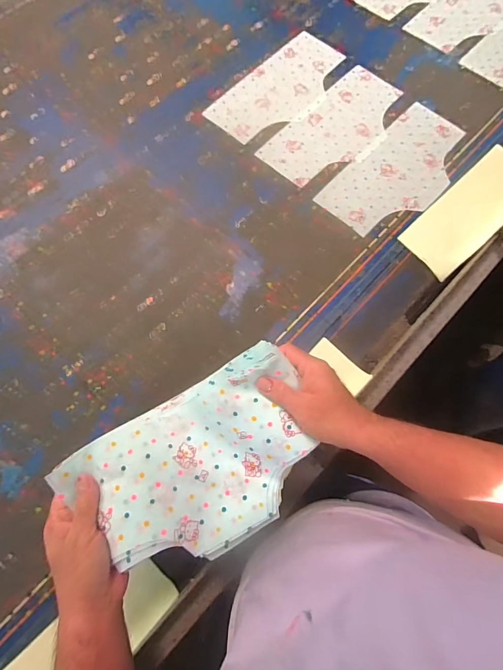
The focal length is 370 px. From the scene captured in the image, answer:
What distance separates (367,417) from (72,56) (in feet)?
3.26

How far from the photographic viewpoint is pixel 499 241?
2.144 feet

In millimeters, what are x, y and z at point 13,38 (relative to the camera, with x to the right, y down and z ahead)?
(-558, -696, 865)

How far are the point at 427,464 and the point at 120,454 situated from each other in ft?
1.11

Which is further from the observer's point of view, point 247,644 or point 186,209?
point 186,209

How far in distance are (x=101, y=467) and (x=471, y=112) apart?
3.074ft

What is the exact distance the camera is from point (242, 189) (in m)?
0.71

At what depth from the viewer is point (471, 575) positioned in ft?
0.85

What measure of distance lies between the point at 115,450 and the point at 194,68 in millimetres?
823

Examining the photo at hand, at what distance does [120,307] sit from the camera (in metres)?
0.64

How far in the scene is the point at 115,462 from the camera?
42.0 cm

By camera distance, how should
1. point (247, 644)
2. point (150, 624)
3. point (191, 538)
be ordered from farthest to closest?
point (150, 624), point (191, 538), point (247, 644)

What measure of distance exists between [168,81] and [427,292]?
2.308 feet

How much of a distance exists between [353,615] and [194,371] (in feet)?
1.29

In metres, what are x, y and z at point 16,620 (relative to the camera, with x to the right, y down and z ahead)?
(-0.321, 0.390, 0.503)

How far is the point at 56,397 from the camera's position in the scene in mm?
591

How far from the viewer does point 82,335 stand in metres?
0.62

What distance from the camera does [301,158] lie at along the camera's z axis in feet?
2.40

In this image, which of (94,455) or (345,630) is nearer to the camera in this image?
(345,630)

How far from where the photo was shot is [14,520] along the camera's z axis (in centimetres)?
53.8

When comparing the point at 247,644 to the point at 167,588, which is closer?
the point at 247,644

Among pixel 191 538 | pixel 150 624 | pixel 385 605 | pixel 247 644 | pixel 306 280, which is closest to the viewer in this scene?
pixel 385 605

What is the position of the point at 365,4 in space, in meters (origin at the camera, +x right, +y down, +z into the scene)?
(0.269, -0.785, 0.874)
